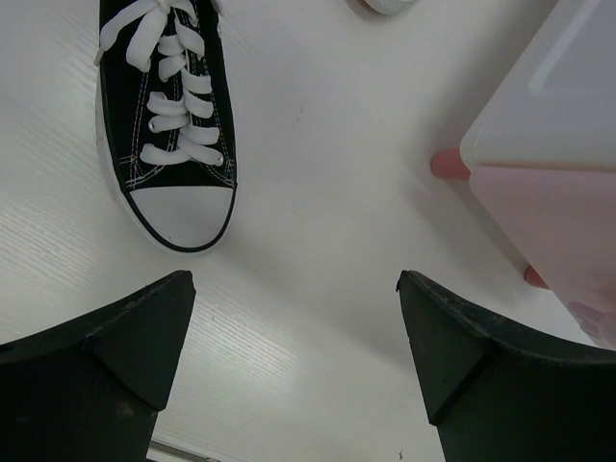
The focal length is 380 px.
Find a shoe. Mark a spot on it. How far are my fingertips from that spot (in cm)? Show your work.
Where the fingertips would meet: at (295, 277), depth ≈ 14.9 cm
Shoe: at (166, 137), depth ≈ 23.4 cm
Ahead = object depth - fingertip depth = 23.4 - 14.9 = 8.5 cm
Right of the fingertips ≈ -8.5 cm
Down from the fingertips ≈ -7.8 cm
Distance = √(ahead² + right² + down²) = √(8.5² + (-8.5)² + (-7.8)²) = 14.3 cm
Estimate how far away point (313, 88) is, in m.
0.317
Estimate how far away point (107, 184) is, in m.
0.266
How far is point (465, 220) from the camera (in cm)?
42.6
